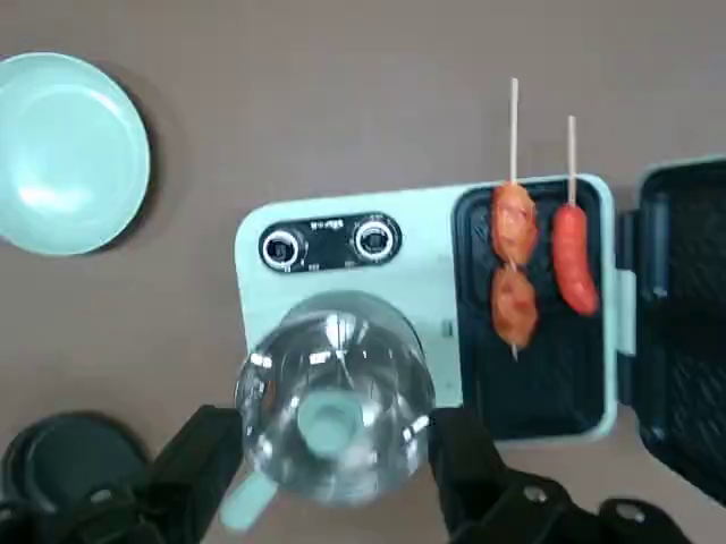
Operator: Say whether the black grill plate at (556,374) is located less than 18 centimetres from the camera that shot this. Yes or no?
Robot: no
